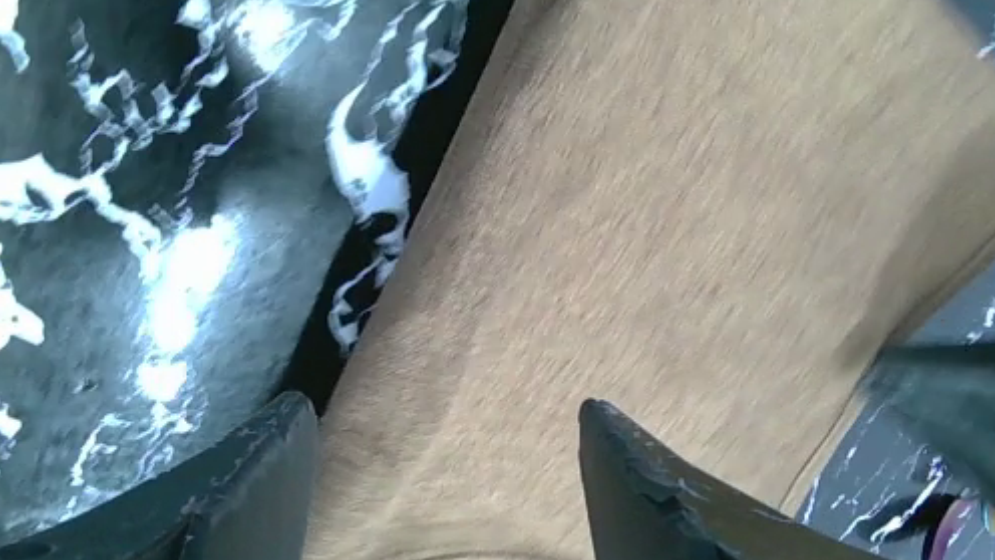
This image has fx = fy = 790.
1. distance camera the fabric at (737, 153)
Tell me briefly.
Around 24 cm.
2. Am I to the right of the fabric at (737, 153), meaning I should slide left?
no
